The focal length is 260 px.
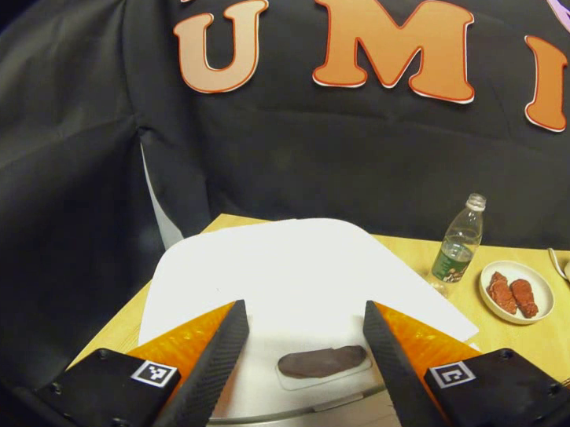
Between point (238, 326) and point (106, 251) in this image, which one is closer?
point (238, 326)

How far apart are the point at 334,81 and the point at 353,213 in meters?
0.38

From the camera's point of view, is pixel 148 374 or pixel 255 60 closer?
pixel 148 374

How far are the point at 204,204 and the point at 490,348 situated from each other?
101.4cm

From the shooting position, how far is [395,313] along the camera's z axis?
12.8cm

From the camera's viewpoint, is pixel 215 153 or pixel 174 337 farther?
pixel 215 153

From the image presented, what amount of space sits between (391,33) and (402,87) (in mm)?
145

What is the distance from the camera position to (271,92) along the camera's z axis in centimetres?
54.3

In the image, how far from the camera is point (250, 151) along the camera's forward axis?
667mm

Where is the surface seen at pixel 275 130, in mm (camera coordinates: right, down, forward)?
(-26, -236, 600)

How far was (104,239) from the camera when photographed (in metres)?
0.67

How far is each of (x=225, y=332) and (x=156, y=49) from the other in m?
0.92

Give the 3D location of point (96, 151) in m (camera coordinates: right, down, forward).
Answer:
(-0.591, -0.210, 0.595)

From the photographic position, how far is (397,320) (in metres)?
0.12

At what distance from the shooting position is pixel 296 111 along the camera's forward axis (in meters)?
0.55

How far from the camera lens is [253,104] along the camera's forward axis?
58.2 centimetres

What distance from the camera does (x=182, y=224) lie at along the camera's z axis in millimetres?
960

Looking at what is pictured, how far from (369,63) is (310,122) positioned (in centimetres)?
21.3

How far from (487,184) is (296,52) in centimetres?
57.7

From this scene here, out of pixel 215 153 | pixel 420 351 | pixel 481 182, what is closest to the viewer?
pixel 420 351

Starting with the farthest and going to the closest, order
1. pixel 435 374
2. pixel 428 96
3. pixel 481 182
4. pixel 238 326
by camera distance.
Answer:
1. pixel 481 182
2. pixel 428 96
3. pixel 238 326
4. pixel 435 374

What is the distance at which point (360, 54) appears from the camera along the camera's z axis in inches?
16.25

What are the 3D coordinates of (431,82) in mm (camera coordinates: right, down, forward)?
(302, -314, 393)
